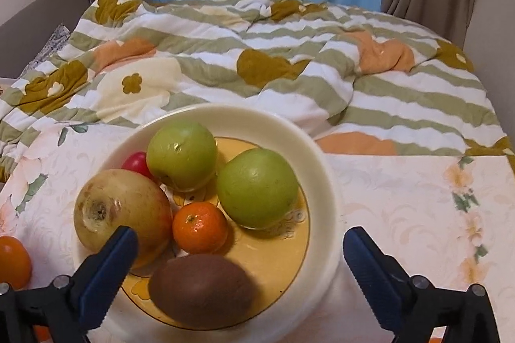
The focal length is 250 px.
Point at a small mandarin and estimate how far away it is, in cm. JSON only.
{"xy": [200, 227], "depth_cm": 14.8}
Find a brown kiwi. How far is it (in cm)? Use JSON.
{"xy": [202, 289], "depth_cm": 10.9}
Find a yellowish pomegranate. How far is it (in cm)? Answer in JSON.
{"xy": [122, 211], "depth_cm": 13.0}
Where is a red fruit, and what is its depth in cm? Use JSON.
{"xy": [136, 164], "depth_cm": 19.1}
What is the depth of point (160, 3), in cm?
106.3
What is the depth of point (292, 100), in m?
0.433
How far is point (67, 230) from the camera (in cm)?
19.7
